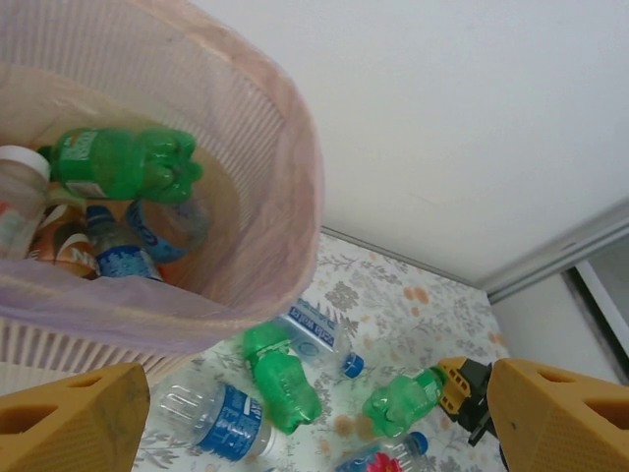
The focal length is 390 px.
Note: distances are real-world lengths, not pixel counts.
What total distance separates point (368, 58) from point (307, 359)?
0.417m

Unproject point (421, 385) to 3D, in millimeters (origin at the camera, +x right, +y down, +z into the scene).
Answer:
(155, 209, 539)

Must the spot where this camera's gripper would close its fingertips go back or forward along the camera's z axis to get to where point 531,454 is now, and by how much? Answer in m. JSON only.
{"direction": "back", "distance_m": 0.017}

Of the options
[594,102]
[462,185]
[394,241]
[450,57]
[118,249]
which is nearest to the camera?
[118,249]

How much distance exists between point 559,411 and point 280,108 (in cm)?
28.2

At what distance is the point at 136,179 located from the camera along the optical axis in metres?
0.300

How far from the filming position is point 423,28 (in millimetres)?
493

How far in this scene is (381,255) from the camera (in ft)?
2.594

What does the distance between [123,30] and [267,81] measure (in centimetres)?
11.2

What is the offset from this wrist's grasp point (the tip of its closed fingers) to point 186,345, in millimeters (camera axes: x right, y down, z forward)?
(-55, 12, 72)

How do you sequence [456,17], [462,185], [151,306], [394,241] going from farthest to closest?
[394,241] → [462,185] → [456,17] → [151,306]

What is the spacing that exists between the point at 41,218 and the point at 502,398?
13.34 inches

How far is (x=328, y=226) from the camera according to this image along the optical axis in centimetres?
79.4

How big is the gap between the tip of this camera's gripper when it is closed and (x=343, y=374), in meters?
0.506

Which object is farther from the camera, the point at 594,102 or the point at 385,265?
the point at 385,265

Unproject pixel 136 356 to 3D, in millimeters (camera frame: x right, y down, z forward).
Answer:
(-87, 60, 191)

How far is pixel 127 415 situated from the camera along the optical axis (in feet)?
0.280

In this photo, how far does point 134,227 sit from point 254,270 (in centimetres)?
16.7

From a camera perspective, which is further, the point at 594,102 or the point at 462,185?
the point at 462,185

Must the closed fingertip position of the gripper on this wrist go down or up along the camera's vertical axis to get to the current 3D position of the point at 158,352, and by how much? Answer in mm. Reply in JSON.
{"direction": "down", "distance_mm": 20}

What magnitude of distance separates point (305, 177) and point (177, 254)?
0.175 meters

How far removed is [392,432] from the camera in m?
0.507

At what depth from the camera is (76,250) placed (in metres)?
0.288

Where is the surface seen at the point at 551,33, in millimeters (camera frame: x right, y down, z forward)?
(324, -272, 515)

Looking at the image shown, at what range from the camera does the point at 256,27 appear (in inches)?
18.68

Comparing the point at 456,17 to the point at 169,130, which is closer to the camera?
the point at 169,130

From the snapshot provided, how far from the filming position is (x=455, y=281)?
0.911 metres
